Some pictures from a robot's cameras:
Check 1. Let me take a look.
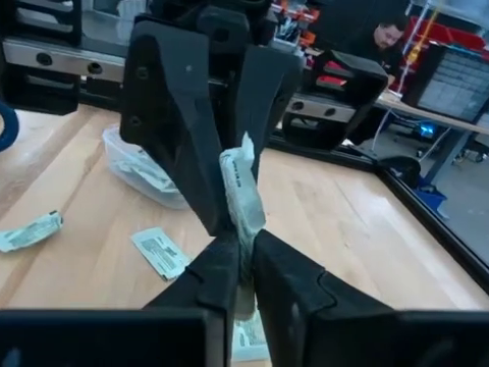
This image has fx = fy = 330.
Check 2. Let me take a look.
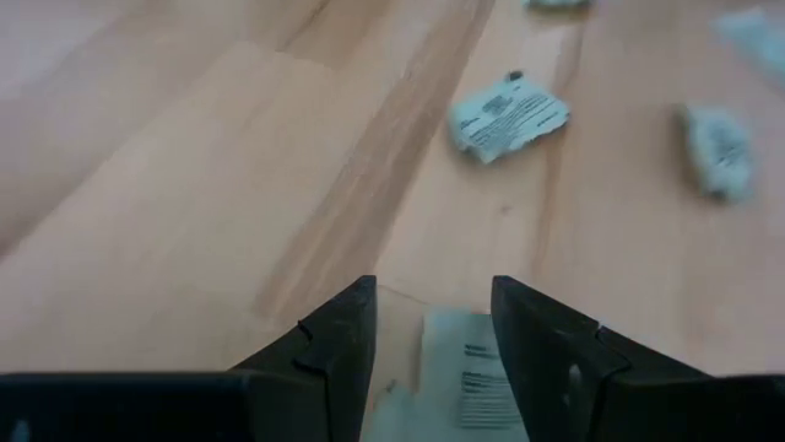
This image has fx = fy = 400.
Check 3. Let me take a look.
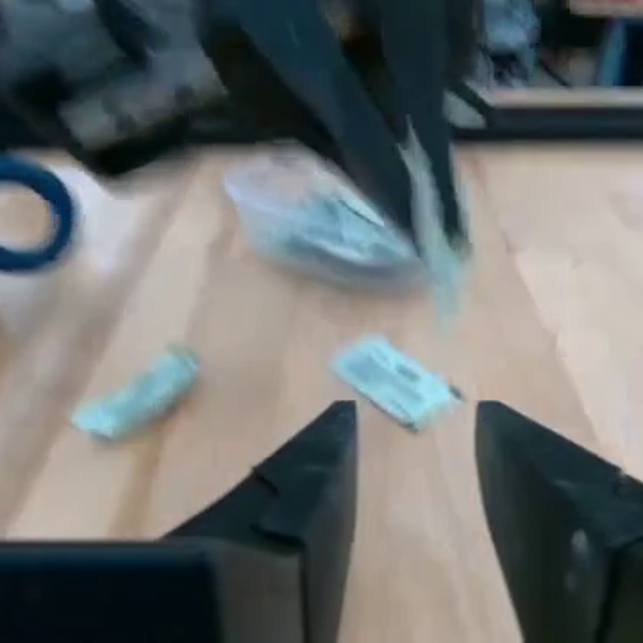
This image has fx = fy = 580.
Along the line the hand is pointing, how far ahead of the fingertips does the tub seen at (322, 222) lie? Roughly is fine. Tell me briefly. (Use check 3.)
About 10 inches.
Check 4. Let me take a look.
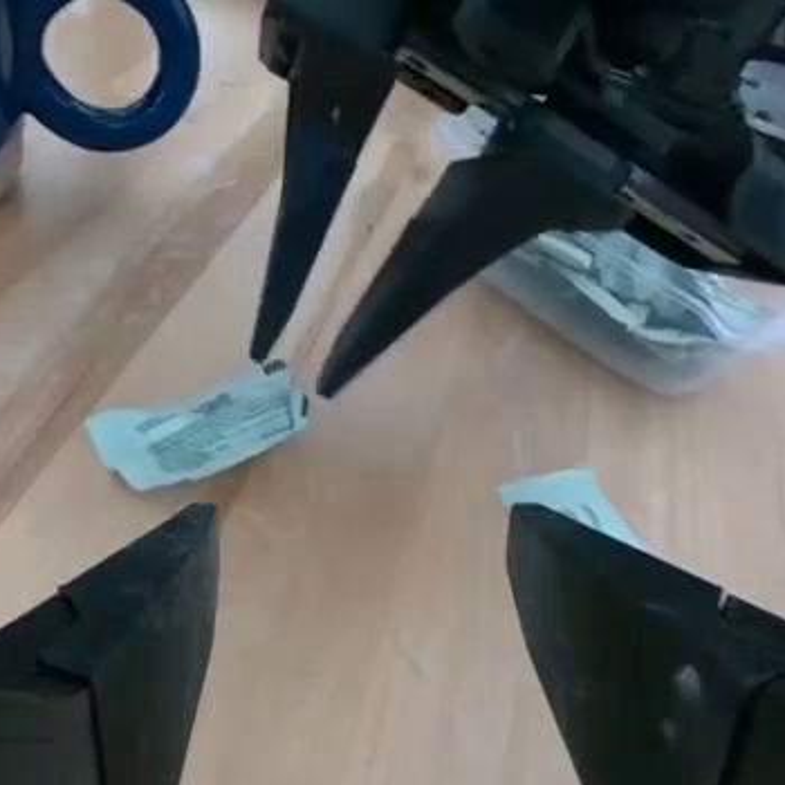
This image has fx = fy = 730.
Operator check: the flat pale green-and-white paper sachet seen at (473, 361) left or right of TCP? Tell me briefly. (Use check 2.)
Right, that's it.
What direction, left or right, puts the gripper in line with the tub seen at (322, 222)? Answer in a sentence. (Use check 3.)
I'm going with left.
